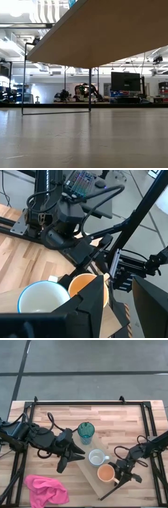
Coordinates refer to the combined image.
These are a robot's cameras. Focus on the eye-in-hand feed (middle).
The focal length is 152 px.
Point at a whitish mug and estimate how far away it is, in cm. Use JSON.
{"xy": [43, 303], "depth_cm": 29.3}
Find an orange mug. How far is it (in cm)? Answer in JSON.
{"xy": [79, 282], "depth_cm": 33.1}
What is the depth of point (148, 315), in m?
0.076
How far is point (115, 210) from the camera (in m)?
3.040
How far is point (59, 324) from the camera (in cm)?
3.5
